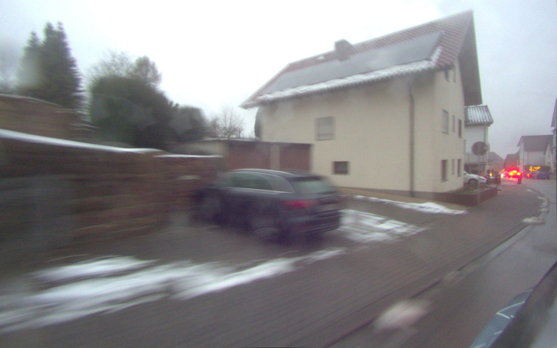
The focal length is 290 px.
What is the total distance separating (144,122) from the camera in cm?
949

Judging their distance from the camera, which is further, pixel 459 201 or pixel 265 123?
pixel 265 123

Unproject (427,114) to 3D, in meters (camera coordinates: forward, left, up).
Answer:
(13.51, -7.15, 2.52)

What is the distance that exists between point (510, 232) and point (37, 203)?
33.1ft

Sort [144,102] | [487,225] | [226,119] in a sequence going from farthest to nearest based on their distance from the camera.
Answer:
1. [226,119]
2. [144,102]
3. [487,225]

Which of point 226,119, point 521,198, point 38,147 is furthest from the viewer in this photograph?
point 226,119

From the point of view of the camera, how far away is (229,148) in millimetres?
10733

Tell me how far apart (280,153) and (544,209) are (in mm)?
11014

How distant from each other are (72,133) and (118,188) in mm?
3726

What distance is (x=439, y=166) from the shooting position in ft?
45.4

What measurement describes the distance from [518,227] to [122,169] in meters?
10.1

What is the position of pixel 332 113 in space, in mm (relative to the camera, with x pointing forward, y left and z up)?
(16786, -3347, 3194)

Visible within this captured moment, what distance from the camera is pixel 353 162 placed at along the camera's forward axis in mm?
16068

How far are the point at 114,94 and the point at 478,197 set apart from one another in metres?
14.7

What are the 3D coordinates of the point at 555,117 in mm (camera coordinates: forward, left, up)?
(55566, -54250, 9866)

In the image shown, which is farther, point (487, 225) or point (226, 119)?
point (226, 119)

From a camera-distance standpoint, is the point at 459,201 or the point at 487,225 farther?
the point at 459,201

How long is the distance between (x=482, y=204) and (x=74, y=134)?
52.0 ft

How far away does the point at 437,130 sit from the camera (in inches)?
531

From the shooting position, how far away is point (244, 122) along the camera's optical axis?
69639 millimetres

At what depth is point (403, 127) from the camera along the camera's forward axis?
14223mm

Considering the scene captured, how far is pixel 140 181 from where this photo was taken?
5.99 m

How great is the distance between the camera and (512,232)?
7.22 metres
